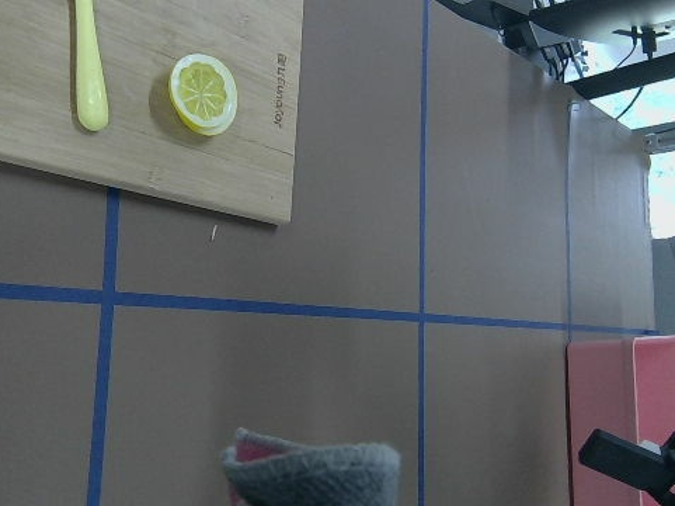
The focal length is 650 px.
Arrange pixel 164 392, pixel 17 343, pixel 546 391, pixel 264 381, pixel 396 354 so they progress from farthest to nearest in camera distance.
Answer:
pixel 546 391
pixel 396 354
pixel 264 381
pixel 164 392
pixel 17 343

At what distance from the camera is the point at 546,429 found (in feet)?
3.133

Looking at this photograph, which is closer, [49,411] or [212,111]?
[49,411]

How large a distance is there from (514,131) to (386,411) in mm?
474

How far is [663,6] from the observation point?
0.946 m

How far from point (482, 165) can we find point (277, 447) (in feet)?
2.487

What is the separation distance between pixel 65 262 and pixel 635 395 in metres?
0.822

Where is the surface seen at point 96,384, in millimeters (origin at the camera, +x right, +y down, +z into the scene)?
(-172, 94, 459)

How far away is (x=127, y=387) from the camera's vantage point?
18.74 inches

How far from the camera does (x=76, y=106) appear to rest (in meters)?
0.445

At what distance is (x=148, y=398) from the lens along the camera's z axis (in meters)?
0.488

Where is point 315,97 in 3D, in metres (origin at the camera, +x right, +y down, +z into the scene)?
(-0.023, -0.155, 0.650)

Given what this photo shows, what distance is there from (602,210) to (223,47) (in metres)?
0.848

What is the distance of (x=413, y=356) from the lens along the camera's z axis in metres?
0.735

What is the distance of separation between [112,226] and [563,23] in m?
0.779

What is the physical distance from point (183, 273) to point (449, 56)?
1.624ft

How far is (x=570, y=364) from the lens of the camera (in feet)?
3.347

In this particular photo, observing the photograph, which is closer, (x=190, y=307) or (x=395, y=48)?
(x=190, y=307)

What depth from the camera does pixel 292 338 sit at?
603 mm

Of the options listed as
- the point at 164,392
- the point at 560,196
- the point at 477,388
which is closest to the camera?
the point at 164,392

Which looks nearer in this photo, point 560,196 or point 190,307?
point 190,307

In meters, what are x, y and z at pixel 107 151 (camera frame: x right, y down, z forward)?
(-0.165, -0.073, 0.462)

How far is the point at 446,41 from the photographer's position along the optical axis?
32.99 inches
